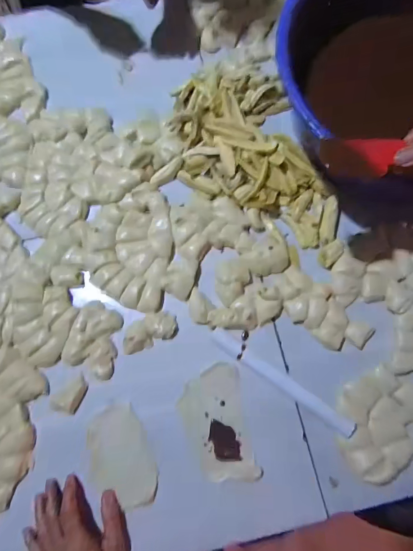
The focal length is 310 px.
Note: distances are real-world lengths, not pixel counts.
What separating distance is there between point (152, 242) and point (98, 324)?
6.07 inches

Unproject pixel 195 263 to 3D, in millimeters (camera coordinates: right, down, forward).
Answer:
(-17, -20, 507)

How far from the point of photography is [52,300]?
19.36 inches

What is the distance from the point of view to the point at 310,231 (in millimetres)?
513

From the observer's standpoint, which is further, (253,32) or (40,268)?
(253,32)

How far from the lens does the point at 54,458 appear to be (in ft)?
1.459

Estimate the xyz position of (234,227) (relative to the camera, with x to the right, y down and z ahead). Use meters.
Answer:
(0.045, -0.079, 0.513)

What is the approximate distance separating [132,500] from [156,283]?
11.96 inches

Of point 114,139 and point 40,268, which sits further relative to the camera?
point 114,139

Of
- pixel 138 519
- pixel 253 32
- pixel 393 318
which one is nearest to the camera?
pixel 138 519

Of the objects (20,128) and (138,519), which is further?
(20,128)

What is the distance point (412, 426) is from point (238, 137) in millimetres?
506

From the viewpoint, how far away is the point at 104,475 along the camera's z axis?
0.442 metres

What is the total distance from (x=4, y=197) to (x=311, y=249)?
535mm

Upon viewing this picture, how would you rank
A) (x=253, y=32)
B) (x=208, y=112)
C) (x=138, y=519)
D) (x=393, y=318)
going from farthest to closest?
(x=253, y=32), (x=208, y=112), (x=393, y=318), (x=138, y=519)

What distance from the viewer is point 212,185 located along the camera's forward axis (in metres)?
0.516

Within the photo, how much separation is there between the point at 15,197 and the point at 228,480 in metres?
0.571

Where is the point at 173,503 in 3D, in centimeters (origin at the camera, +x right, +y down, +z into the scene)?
(-4.4, 30.8, 42.5)

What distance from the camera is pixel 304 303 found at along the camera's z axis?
0.478 m

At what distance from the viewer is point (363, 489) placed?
42.3 cm

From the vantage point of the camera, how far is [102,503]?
421 mm

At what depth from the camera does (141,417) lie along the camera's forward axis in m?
0.459

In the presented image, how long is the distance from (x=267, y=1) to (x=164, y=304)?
0.627 metres
